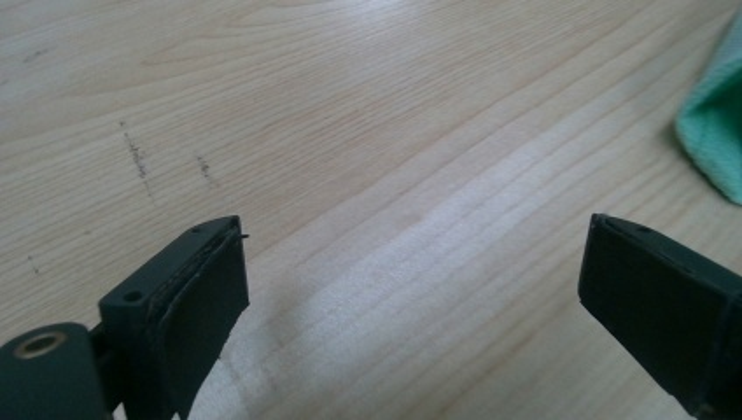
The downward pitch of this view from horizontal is 67 degrees.
